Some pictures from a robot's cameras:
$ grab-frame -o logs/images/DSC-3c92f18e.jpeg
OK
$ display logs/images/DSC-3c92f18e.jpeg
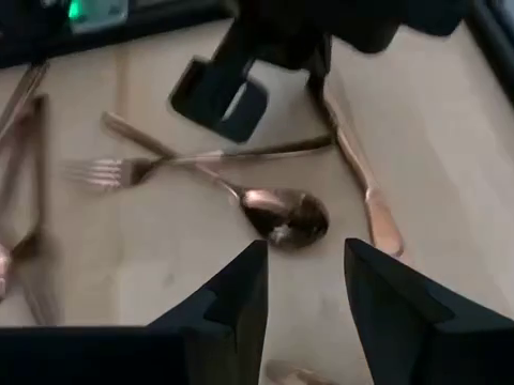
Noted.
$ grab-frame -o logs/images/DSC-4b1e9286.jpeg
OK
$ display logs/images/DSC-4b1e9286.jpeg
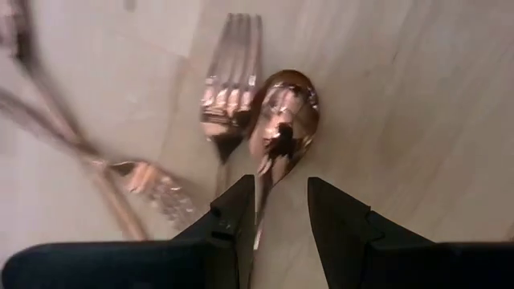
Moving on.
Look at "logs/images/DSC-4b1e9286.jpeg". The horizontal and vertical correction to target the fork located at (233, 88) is 0.9 in to the left and 1.5 in up.
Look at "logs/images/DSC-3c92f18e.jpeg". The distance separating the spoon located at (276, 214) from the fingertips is 4.7 in.
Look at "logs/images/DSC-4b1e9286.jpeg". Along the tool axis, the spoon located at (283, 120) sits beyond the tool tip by 1.2 in.
